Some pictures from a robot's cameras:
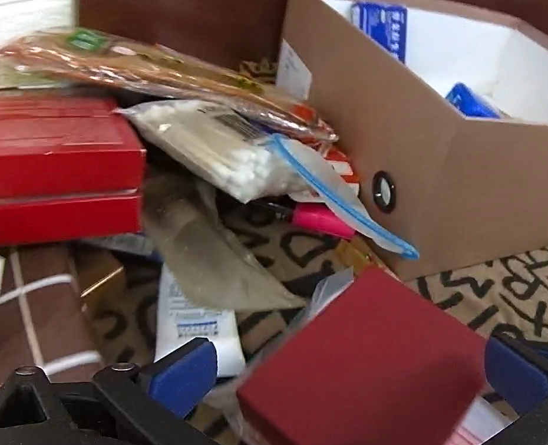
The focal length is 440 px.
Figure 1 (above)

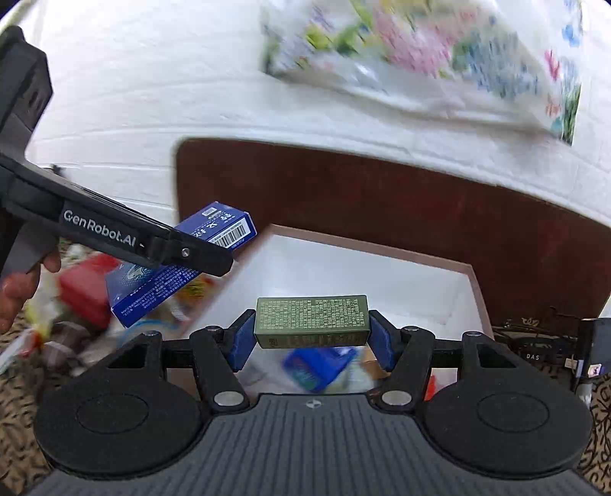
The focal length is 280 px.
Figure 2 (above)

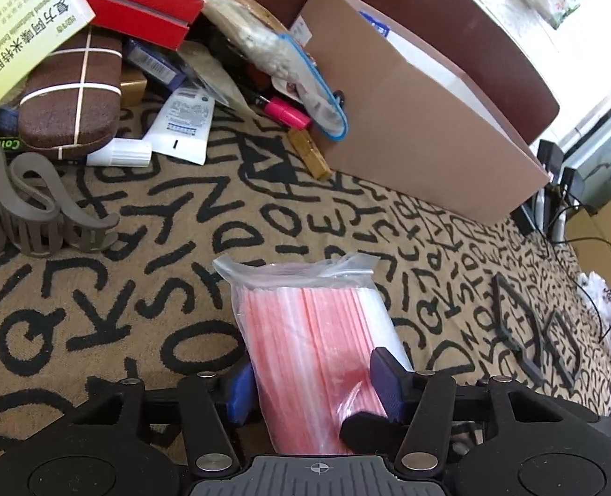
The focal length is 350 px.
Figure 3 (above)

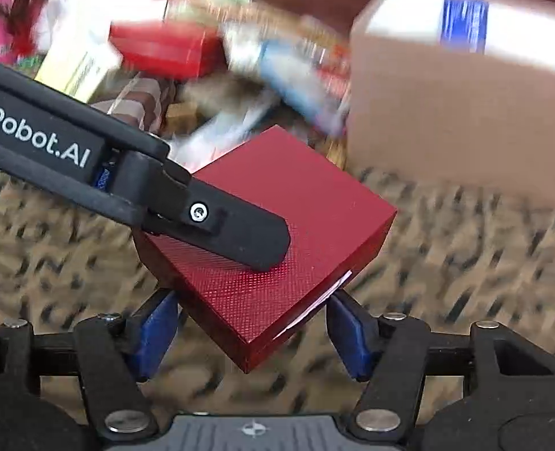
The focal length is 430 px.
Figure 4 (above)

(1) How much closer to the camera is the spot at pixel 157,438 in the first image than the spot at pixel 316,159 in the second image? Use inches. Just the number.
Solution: 10.0
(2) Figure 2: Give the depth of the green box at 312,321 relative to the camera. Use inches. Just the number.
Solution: 4.4
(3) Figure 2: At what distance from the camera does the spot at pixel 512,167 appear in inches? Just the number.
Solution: 11.1
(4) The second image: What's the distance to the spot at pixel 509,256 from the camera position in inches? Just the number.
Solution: 12.1
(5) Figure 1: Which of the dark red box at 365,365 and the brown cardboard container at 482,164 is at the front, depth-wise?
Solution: dark red box
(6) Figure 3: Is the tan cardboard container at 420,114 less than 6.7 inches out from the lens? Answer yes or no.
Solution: no
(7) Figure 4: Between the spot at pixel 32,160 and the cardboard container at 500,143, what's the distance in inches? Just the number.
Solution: 10.9
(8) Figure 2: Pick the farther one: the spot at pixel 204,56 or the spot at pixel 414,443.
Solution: spot at pixel 204,56
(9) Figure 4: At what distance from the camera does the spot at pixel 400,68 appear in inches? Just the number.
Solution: 10.0
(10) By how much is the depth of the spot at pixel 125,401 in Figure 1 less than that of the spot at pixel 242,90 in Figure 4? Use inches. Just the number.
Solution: 10.7
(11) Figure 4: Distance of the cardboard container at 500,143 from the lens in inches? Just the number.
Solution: 10.2
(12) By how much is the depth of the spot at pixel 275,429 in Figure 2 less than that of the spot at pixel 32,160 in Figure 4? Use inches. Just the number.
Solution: 1.1
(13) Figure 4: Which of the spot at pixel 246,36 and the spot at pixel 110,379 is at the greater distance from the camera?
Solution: spot at pixel 246,36
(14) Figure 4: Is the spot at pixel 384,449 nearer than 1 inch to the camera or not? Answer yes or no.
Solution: no
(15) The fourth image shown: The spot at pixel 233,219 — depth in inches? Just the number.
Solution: 4.1
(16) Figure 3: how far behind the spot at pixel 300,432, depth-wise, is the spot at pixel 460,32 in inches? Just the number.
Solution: 13.7
